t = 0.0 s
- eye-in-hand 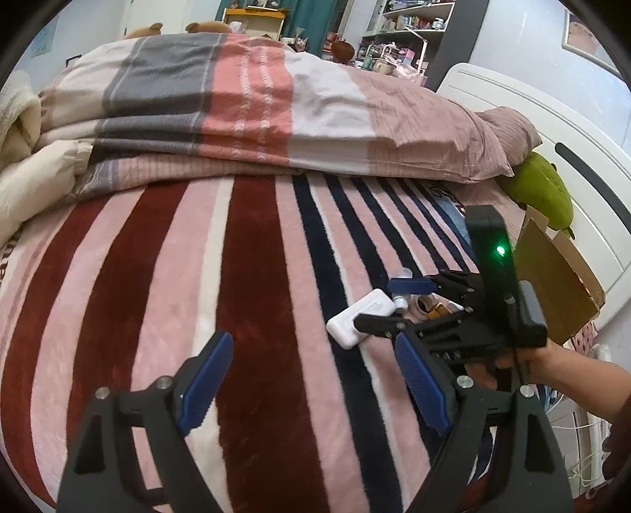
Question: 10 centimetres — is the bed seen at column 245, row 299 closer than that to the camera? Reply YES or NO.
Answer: NO.

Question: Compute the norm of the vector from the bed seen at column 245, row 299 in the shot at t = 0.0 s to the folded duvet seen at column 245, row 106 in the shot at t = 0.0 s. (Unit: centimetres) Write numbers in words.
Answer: Thirty-three centimetres.

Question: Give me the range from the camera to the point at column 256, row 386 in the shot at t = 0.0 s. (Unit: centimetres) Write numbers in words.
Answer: Eighteen centimetres.

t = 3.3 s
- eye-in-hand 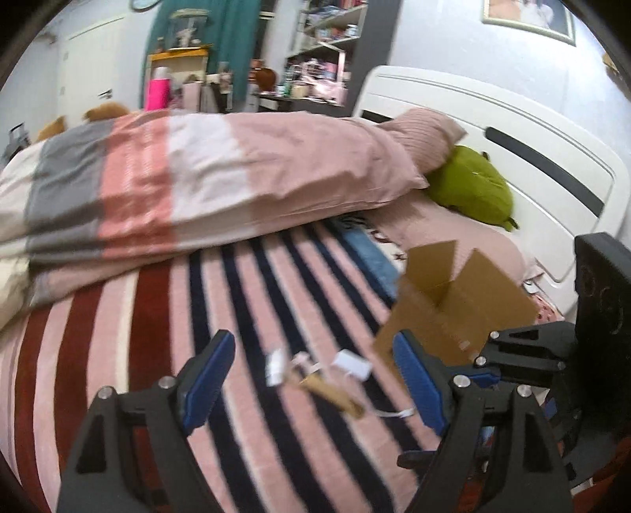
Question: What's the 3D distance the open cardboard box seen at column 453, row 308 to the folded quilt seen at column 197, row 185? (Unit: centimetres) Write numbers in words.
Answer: Fifty-two centimetres.

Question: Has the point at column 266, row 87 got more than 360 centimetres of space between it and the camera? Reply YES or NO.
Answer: NO.

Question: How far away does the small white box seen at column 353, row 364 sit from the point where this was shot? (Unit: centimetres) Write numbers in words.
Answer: Thirty-two centimetres.

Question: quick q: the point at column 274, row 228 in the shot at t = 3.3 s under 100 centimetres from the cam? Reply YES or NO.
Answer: YES.

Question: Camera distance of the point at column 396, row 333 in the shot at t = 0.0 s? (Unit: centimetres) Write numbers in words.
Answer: Eighteen centimetres.

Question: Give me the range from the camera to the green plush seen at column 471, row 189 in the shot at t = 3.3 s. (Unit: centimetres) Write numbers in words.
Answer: Fifty-eight centimetres.

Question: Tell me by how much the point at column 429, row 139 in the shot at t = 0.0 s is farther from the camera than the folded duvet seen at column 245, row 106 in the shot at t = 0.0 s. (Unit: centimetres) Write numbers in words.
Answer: Eleven centimetres.

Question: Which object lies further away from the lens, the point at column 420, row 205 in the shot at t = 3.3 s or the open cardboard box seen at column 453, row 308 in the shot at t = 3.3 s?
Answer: The point at column 420, row 205 in the shot at t = 3.3 s.

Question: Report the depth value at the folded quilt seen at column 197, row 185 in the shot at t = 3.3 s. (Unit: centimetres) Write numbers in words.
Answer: Forty-one centimetres.

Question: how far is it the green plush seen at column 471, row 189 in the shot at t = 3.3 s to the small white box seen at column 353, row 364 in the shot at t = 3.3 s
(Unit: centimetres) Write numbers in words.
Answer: Sixty-one centimetres.

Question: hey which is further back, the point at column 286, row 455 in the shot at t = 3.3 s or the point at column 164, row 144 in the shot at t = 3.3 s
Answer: The point at column 164, row 144 in the shot at t = 3.3 s.

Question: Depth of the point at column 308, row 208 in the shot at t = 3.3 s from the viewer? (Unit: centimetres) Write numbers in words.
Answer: Fifty-two centimetres.

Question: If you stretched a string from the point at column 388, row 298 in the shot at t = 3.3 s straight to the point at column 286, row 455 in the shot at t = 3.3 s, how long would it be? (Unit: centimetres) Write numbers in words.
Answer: Thirty-four centimetres.

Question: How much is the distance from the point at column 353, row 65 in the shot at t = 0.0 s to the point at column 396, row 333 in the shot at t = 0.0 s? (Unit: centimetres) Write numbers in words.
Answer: Two hundred eighteen centimetres.

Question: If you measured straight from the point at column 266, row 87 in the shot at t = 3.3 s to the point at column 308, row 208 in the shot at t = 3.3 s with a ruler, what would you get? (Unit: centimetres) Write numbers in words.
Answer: One hundred ninety-nine centimetres.

